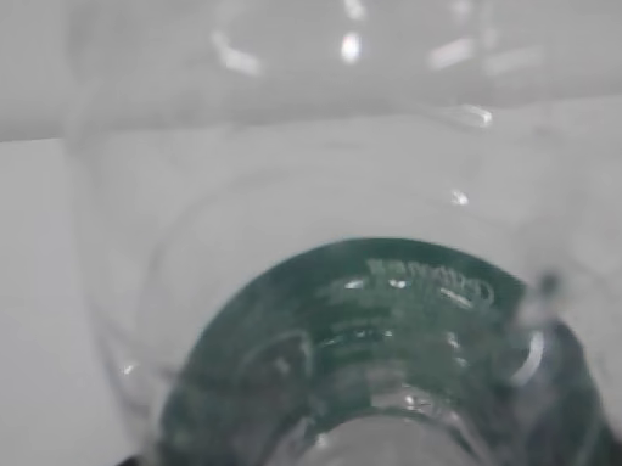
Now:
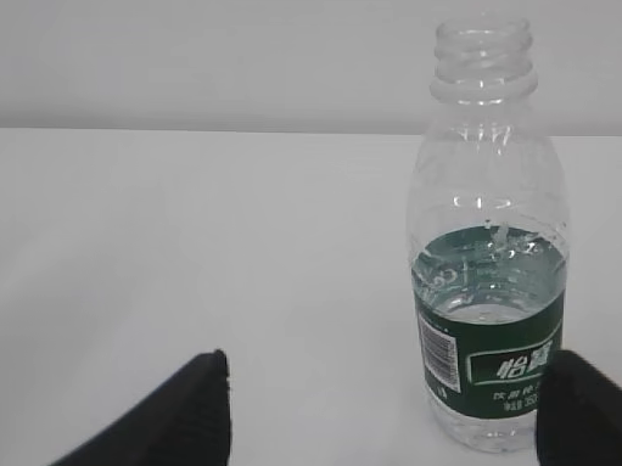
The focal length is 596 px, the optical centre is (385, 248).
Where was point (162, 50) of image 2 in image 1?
out of view
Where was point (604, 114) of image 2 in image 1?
[515, 75]
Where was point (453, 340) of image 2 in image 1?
out of view
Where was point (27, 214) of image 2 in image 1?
out of view
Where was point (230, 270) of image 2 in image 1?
out of view
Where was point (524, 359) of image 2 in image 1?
out of view
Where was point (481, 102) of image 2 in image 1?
out of view
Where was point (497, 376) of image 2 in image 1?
out of view
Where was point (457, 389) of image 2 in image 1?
out of view
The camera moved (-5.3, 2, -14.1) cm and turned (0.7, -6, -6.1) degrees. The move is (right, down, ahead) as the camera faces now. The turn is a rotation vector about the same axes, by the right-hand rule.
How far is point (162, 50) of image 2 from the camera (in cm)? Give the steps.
In image 1: out of view, so can't triangulate
Depth ≈ 55.4 cm
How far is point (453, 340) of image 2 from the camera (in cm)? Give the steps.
In image 1: out of view, so can't triangulate
Depth ≈ 22.6 cm
